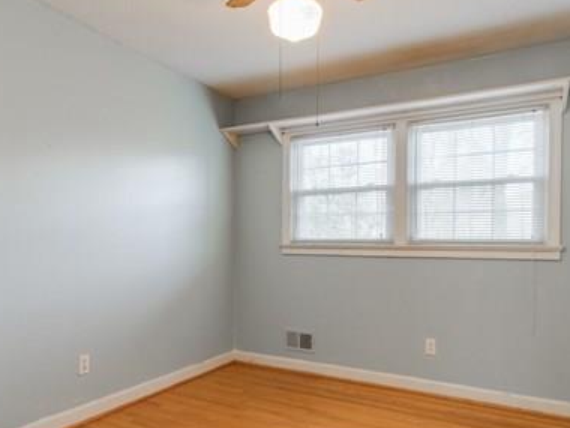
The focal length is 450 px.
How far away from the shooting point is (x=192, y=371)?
3.68 m

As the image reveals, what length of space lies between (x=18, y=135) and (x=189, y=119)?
5.05ft

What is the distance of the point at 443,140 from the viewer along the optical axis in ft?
11.5

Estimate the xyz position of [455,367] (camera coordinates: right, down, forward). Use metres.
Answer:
(1.27, 1.15, 3.31)

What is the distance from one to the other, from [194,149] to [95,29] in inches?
46.6

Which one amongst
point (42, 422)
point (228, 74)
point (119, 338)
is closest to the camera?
point (42, 422)

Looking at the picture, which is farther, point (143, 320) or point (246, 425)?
point (143, 320)

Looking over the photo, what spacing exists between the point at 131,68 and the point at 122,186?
2.83ft

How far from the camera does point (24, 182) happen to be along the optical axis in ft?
8.27

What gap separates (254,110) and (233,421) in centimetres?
277

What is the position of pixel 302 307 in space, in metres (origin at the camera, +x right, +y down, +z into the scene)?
(0.15, 0.84, 3.92)

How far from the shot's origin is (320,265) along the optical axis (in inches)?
153

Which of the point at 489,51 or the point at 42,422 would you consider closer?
the point at 42,422

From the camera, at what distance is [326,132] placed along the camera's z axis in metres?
3.95

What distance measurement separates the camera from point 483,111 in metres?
3.32

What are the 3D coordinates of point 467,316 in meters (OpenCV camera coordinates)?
(1.34, 0.76, 3.30)

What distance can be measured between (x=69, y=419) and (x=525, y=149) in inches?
139

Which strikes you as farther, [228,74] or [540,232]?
[228,74]

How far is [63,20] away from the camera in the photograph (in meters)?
2.80

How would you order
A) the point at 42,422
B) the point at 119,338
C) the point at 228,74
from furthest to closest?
the point at 228,74 > the point at 119,338 > the point at 42,422

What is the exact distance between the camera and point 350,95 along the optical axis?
3892 millimetres

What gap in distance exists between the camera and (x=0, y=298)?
2.35 m

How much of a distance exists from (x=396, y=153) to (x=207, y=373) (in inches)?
95.9
